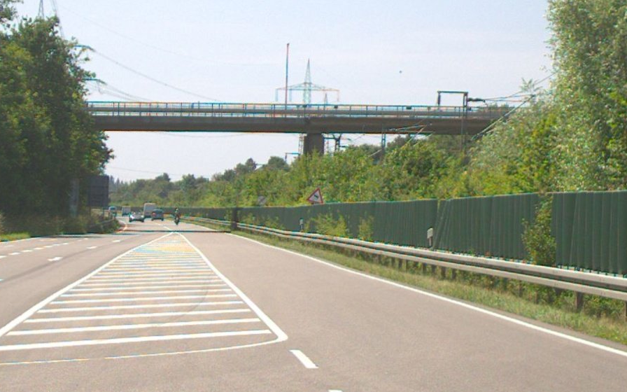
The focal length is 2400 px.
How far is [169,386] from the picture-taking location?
2078 cm

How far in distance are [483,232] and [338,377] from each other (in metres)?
30.4

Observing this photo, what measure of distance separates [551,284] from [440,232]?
1687 cm

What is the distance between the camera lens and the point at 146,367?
76.2ft

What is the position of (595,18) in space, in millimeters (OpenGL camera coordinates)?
(5659, 3542, -48439)

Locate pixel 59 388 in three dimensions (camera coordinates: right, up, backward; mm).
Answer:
(-2174, -1640, -20431)

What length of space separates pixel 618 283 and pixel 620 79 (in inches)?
527

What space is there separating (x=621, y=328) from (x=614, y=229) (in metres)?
5.58

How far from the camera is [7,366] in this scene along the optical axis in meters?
23.2

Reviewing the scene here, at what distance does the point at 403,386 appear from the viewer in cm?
2112

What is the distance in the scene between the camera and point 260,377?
21934mm

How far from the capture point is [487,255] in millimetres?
49187

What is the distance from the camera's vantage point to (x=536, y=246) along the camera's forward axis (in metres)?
44.5

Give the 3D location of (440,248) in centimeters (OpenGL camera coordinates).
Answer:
(303, -124, -5736)

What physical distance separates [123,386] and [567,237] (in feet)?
67.6

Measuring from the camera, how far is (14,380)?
2120 centimetres

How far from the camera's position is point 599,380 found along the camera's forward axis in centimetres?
2236
